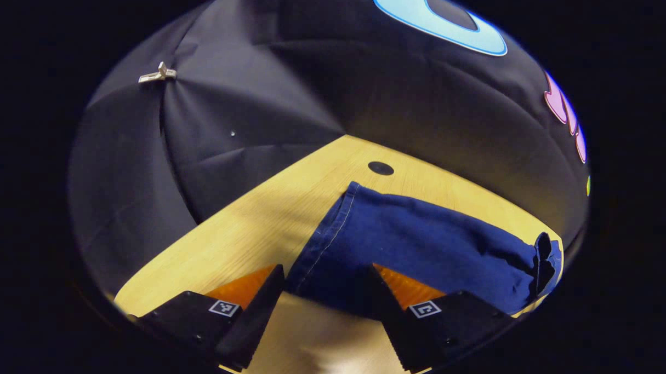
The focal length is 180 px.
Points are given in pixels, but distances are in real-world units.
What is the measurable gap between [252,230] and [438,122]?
0.401 metres

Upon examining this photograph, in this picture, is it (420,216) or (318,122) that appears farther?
(318,122)

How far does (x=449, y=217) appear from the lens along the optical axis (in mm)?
220

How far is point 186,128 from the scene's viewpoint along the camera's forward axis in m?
0.295

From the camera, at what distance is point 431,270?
16.4cm

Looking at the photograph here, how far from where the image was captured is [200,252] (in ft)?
0.468

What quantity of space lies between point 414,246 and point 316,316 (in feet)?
0.487

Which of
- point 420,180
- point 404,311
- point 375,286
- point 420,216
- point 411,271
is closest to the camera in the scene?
point 404,311

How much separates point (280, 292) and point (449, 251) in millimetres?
212

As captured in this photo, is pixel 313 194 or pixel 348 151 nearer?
pixel 313 194

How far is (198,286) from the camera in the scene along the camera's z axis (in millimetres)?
109

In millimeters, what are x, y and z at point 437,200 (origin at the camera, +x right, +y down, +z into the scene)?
(197, 28, 287)

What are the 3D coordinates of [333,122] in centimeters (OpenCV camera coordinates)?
(0.1, -19.1, 42.9)

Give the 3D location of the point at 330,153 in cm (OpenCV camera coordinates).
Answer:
(-0.5, -8.5, 38.0)

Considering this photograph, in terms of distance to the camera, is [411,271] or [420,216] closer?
[411,271]

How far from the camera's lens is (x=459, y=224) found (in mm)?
212

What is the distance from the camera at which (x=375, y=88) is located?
0.309 meters

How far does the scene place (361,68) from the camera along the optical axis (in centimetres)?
28.1

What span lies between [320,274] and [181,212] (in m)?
0.431

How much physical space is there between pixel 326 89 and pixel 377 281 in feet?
1.385

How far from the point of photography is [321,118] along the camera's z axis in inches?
16.48

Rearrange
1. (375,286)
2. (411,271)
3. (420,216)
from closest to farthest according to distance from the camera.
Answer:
(375,286)
(411,271)
(420,216)

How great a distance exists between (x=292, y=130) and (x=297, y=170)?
187mm
